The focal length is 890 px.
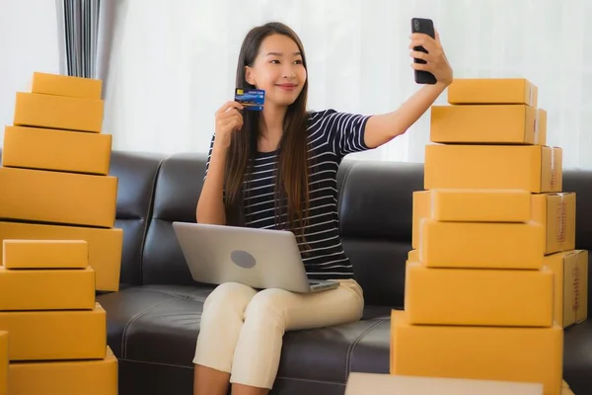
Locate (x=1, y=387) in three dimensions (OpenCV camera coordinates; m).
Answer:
(-0.60, 0.39, 1.81)

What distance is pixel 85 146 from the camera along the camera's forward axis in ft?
8.42

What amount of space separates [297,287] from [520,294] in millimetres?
698

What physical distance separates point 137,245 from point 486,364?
1.56 m

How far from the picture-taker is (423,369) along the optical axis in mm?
1774

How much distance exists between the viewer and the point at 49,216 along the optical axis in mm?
2561

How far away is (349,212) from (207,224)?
0.66 m

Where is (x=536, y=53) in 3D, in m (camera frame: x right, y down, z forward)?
(0.84, -0.50, 3.10)

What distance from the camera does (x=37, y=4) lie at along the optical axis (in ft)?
12.5

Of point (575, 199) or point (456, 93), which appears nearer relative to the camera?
point (456, 93)

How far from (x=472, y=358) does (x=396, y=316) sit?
0.63 feet

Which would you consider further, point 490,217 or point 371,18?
point 371,18

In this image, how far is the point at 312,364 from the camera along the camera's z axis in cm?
214

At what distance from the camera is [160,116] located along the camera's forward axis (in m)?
3.69

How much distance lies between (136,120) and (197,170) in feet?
2.75

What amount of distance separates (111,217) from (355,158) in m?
1.10

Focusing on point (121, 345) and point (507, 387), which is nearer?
point (507, 387)

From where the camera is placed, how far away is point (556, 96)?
3.08 m

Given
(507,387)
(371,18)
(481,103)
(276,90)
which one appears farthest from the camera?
(371,18)

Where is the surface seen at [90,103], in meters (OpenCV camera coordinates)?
(-0.60, -0.28, 2.59)

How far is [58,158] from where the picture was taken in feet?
8.38

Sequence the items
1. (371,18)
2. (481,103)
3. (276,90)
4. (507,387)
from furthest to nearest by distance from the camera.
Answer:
(371,18) > (276,90) > (481,103) > (507,387)

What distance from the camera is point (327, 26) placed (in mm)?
3375
